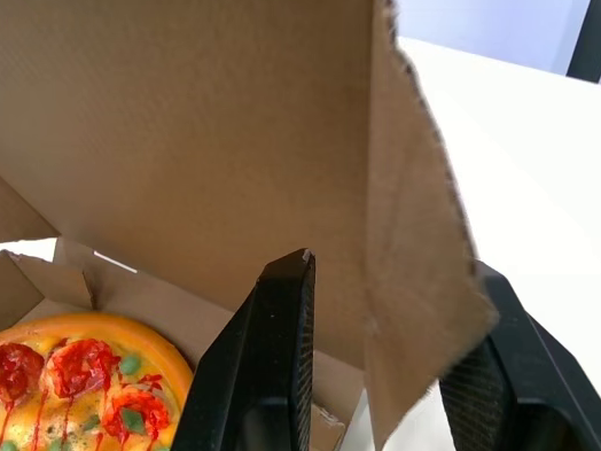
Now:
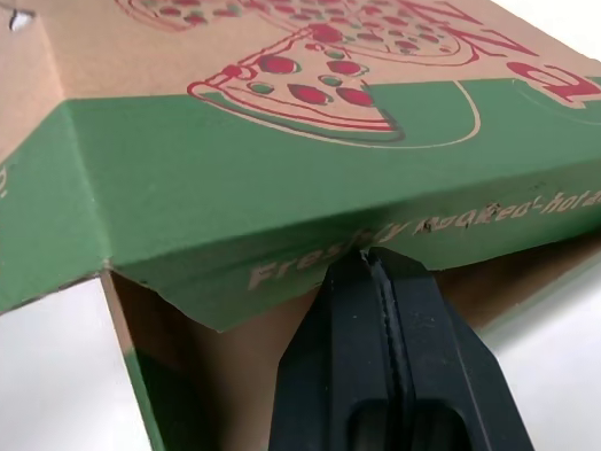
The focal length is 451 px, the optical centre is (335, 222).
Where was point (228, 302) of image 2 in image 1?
on the gripper
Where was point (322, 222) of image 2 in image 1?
moved
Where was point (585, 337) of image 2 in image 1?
out of view
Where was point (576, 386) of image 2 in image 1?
out of view
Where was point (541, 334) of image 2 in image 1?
out of view
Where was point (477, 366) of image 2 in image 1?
on the gripper
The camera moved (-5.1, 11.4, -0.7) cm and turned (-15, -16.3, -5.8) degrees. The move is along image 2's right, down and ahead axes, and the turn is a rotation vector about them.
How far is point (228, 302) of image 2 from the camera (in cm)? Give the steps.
In image 1: it moves with the camera, so can't triangulate
Depth by eye ≈ 8.2 cm
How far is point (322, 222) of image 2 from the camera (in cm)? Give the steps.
In image 1: it moved, so can't triangulate
Depth by eye ≈ 7.5 cm
